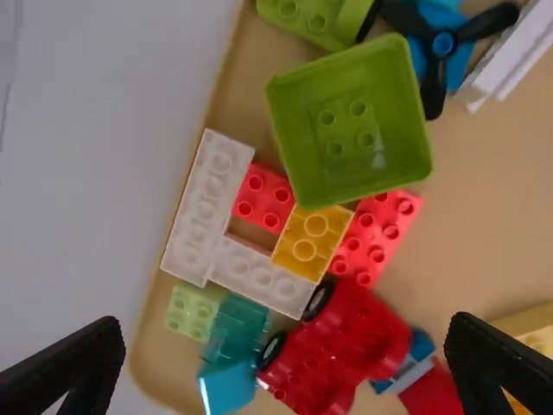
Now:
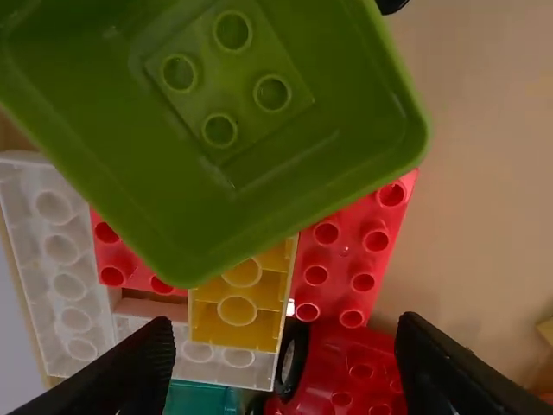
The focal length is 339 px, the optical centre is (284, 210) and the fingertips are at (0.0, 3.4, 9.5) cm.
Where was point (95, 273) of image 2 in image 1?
[222, 209]
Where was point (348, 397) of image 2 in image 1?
[350, 328]
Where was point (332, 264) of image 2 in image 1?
[363, 241]
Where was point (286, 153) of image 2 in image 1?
[362, 168]
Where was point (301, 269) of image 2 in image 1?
[347, 238]
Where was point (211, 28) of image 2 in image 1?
[348, 104]
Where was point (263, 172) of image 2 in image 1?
[347, 174]
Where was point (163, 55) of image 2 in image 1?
[321, 108]
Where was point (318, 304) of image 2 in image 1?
[347, 264]
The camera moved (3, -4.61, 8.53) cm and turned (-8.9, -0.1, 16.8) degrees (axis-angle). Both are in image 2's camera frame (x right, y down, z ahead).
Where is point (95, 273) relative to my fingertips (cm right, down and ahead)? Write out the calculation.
Same point in image 1: (222, 209)
Lens distortion: small
With the camera's turn undone = (222, 209) rotated by (8.9, 0.1, -16.8) degrees = (217, 175)
Disparity in x = 217 - 95 = 122 px
Pixels from centre = 217 - 284 = -67 px
Depth = (focal length · move right - pixels from centre · move ahead) / disparity = (339 · 3 - (-67) · 8.53) / 122 = (1017 - (-571.51)) / 122 = 1588.51 / 122 = 13.0 cm
Right of the camera = (x - centre x) · depth / focal length = (95 - 284) · 13.0 / 339 = -7.2 cm
Down from the camera = (y - centre y) · depth / focal length = (273 - 210) · 13.0 / 339 = 2.4 cm
Offset = (right, down, depth) - fingertips = (-7.2, 2.4, 13.0) - (0.0, 3.4, 9.5) = (-7.2, -1.0, 3.5) cm
Between the fingers? no
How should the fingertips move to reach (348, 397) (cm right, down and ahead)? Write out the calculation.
Same point in image 1: (350, 328)
Lens distortion: small
With the camera's turn undone = (350, 328) rotated by (8.9, 0.1, -16.8) degrees = (371, 249)
Disparity in y = 249 - 397 = -148 px
Pixels from centre = 249 - 210 = 39 px
Depth = (focal length · move down - pixels from centre · move ahead) / disparity = (339 · (-4.61) - 39 · 8.53) / (-148) = (-1562.79 - 332.67) / (-148) = -1895.46 / (-148) = 12.8 cm
Right of the camera = (x - centre x) · depth / focal length = (348 - 284) · 12.8 / 339 = 2.4 cm
Down from the camera = (y - centre y) · depth / focal length = (397 - 210) · 12.8 / 339 = 7.1 cm
Offset = (right, down, depth) - fingertips = (2.4, 7.1, 12.8) - (0.0, 3.4, 9.5) = (2.4, 3.7, 3.3) cm
Between the fingers? no
